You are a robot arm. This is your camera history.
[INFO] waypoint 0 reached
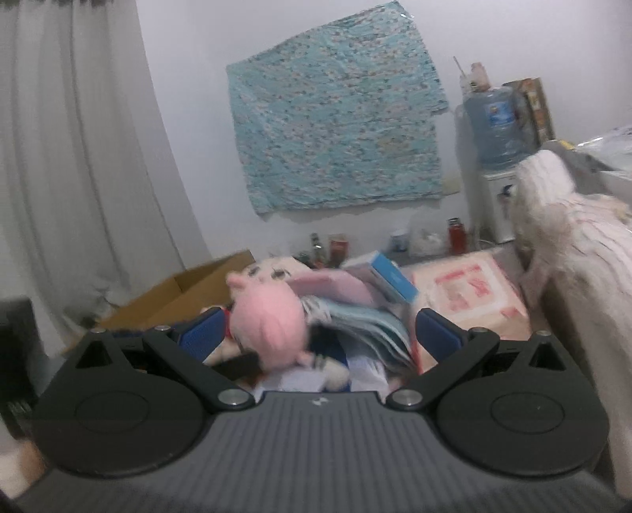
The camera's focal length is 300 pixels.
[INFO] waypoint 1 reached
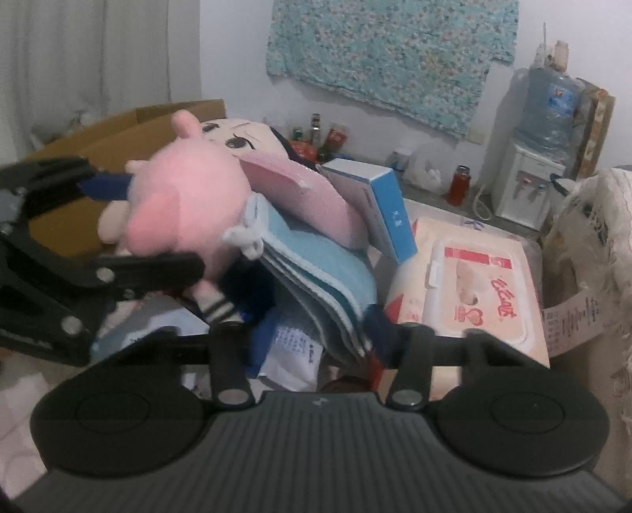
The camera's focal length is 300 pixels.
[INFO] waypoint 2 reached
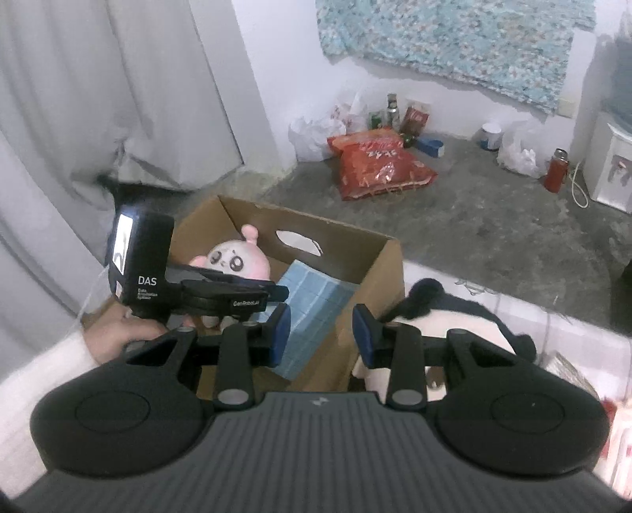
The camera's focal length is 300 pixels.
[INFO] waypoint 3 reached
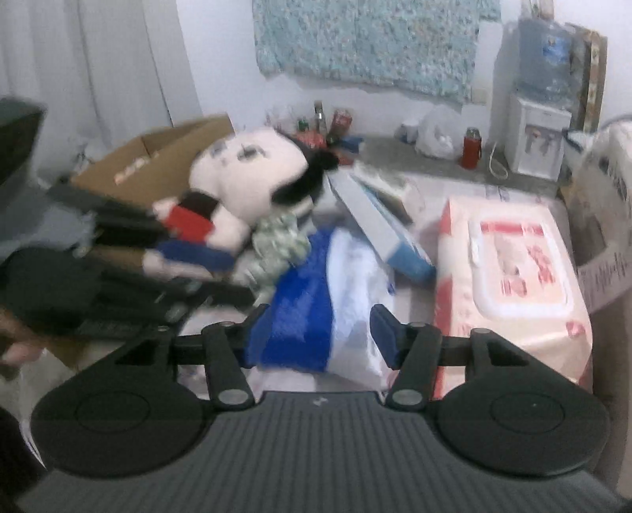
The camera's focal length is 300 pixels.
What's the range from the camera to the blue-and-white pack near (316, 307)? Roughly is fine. 0.2 m.
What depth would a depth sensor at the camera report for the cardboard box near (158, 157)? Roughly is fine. 0.3 m.
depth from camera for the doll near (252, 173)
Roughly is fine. 0.3 m.
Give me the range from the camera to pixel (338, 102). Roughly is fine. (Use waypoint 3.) 1.6 m.
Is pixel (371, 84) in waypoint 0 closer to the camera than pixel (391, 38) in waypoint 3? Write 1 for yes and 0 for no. 0
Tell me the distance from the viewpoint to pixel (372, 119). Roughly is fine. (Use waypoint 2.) 1.4 m.
